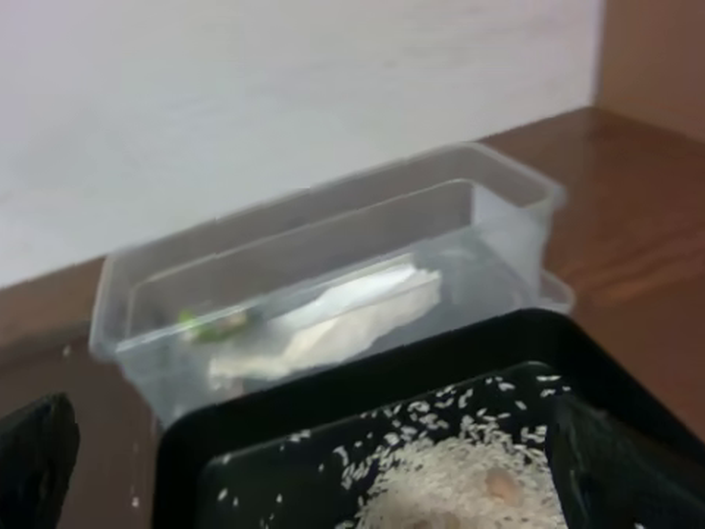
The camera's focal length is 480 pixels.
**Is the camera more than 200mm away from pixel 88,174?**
yes

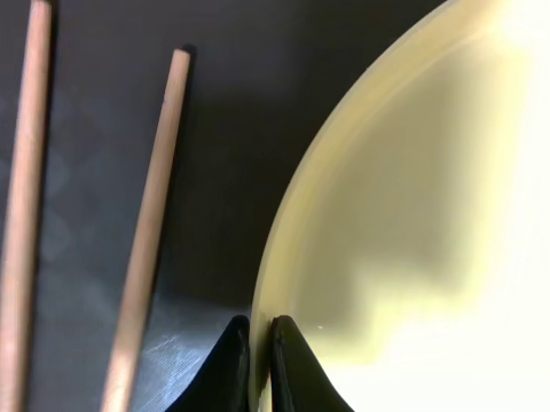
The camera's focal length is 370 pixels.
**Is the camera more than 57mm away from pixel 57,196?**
yes

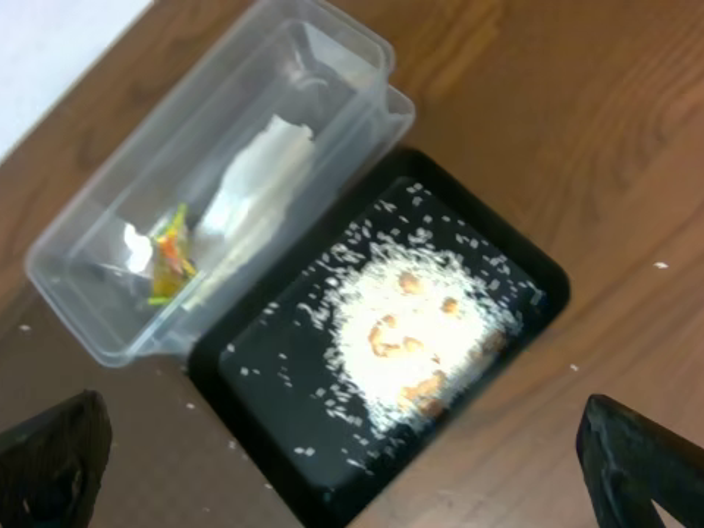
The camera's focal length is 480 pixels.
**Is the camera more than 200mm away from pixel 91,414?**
no

